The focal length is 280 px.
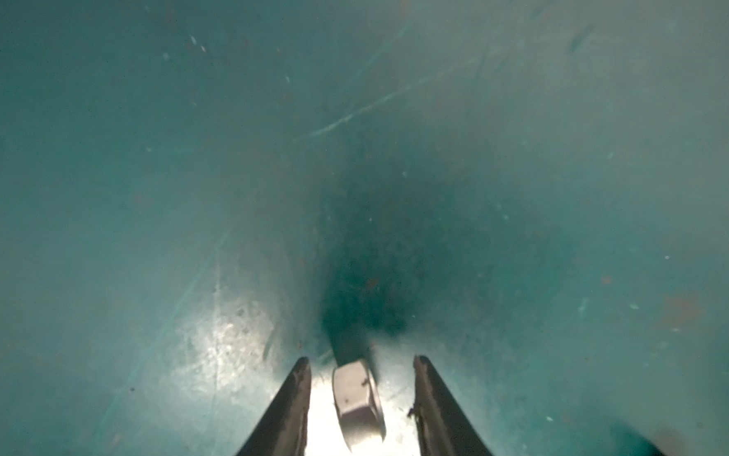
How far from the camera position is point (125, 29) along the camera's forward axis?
0.10 meters

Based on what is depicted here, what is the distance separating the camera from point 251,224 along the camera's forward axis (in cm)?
10.3

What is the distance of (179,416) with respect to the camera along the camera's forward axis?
0.352 ft

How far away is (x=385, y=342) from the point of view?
0.11 meters

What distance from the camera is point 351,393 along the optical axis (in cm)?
9.1

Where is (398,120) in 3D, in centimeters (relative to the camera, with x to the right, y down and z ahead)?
(1.3, -3.8, 10.4)

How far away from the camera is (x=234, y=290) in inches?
4.13

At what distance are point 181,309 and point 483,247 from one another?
11.8cm

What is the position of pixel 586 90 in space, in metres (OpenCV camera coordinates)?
(0.087, -0.050, 0.108)

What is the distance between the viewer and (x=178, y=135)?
0.326 feet

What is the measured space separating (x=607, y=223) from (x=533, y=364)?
0.201 feet

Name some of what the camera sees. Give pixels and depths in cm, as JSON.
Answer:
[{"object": "silver nut", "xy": [357, 402], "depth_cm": 9.0}]

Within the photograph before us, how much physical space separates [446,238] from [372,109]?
5.4 centimetres

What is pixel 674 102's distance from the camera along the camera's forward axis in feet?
0.36

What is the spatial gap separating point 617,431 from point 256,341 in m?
0.15
